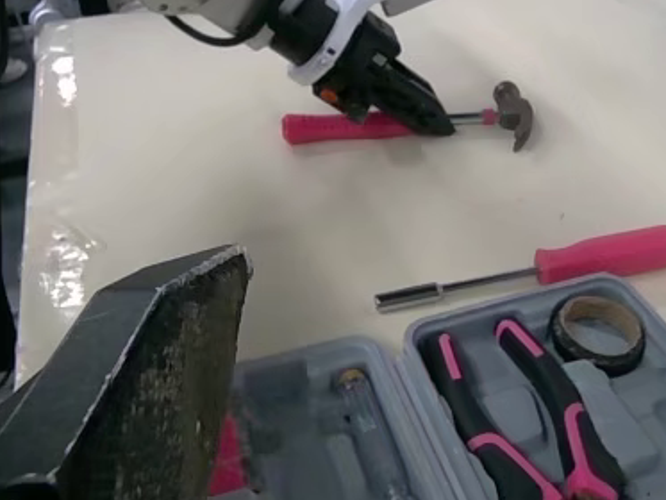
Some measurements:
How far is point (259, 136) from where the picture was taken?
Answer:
19.6 inches
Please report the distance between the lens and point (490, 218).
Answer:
16.2 inches
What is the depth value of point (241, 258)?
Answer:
4.0 inches
